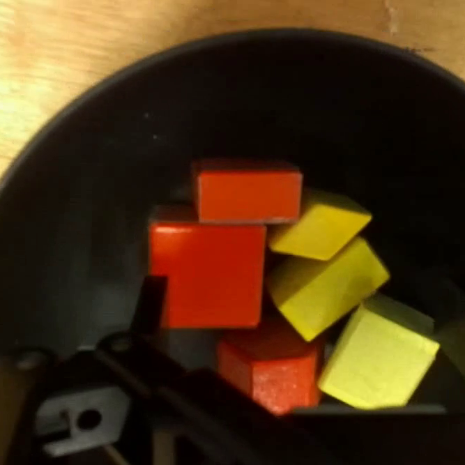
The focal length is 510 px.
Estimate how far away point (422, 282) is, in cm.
18.2
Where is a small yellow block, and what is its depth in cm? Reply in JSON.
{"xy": [334, 219], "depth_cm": 16.3}
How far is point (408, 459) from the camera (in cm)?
8.4
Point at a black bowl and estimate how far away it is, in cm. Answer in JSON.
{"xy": [328, 100], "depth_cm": 15.1}
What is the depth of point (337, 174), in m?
0.18
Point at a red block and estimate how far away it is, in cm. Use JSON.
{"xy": [247, 189], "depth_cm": 15.3}
